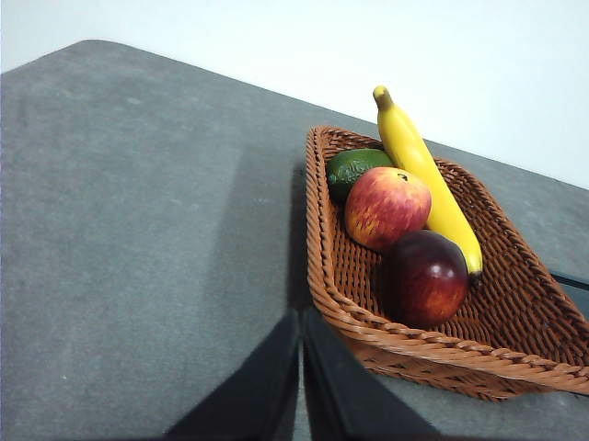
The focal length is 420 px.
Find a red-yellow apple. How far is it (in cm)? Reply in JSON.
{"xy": [386, 208], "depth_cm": 33.3}
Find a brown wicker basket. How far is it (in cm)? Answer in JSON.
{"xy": [406, 344], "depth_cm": 21.3}
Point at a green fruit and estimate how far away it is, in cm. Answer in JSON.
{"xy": [355, 169], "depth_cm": 39.4}
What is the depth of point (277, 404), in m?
0.083
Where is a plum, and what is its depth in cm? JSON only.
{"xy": [427, 277], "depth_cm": 27.1}
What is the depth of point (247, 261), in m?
0.322
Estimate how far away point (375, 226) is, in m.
0.343
